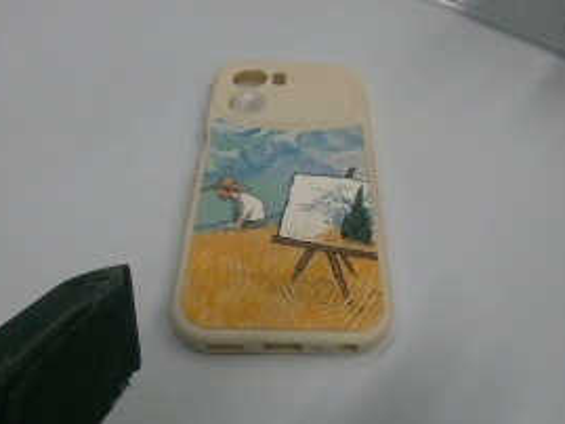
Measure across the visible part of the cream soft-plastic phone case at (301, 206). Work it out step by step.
Physical size ≈ 7.9 cm
Opposite edges: (192, 206), (377, 206)
Apparent size = 377 − 192 = 185 px
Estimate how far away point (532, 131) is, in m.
0.261
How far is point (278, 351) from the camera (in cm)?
16.8
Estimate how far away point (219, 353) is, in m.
0.169
